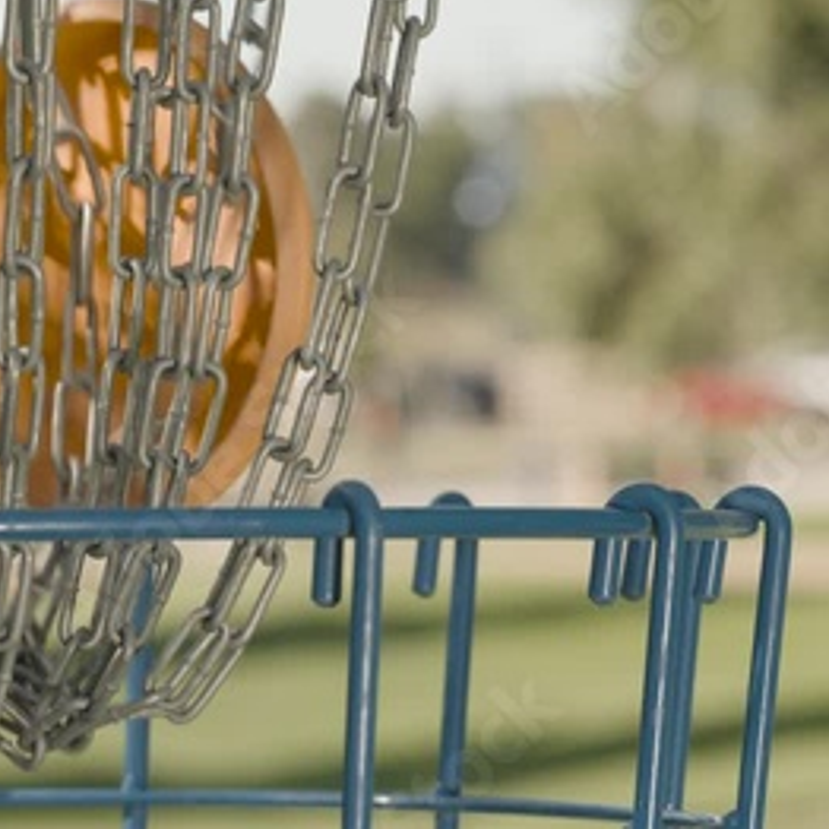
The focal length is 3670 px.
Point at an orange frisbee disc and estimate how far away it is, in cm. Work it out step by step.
Pixel: (109, 147)
Endpoints: (64, 14), (242, 469)
Size in pixels = √((242 - 64)² + (469 - 14)²) = 489 px
True size ≈ 20.5 cm
Distance from the camera = focal length × true size / size in pixels = 3670 × 20.5 / 489 = 153.9 cm
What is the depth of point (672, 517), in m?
1.321
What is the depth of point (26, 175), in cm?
135.0
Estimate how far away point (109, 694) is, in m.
1.420
